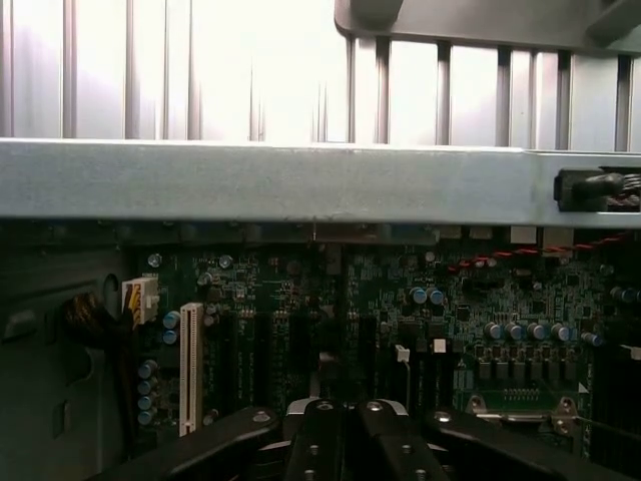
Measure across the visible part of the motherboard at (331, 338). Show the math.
Physical size ≈ 27.7 cm
Opposite edges: (138, 336), (602, 343)
Apparent size = √((602 - 138)² + (343 - 336)²) = 464 px
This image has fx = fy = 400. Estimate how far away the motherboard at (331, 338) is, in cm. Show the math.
Depth = focal length · physical size / apparent size = 400 · 27.7 / 464 = 23.9 cm
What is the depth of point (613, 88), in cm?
25.2
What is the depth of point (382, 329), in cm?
23.5
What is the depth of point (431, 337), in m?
0.23
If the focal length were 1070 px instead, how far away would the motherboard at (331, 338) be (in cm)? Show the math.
Depth = focal length · physical size / apparent size = 1070 · 27.7 / 464 = 63.9 cm
